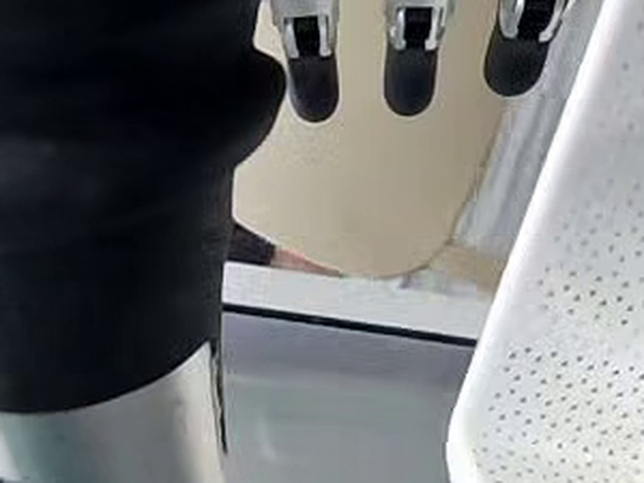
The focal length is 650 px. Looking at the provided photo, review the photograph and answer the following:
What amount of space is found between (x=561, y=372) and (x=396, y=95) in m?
0.272

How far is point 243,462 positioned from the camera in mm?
555

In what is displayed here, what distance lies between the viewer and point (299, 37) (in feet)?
0.551

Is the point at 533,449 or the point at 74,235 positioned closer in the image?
the point at 74,235

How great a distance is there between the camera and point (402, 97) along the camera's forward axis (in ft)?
0.622

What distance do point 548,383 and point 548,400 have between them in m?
0.012

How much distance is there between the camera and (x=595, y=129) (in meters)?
0.346

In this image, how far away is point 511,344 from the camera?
39.2cm

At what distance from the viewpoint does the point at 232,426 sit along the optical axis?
0.598 meters

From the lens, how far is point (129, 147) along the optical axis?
0.173 feet

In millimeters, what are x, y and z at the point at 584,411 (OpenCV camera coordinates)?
(164, 105, 405)

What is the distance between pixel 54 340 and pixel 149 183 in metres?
0.017

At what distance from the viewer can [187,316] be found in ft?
0.213

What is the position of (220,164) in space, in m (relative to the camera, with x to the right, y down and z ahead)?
(-0.009, -0.007, 0.060)

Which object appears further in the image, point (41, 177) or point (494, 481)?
point (494, 481)

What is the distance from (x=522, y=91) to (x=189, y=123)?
0.149 m

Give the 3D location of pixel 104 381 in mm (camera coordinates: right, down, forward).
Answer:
(-20, 13, 61)

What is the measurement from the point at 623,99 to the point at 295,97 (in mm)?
226

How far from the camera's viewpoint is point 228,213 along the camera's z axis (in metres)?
0.067

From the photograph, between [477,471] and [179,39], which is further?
[477,471]

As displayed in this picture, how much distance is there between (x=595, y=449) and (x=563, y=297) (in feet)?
0.353
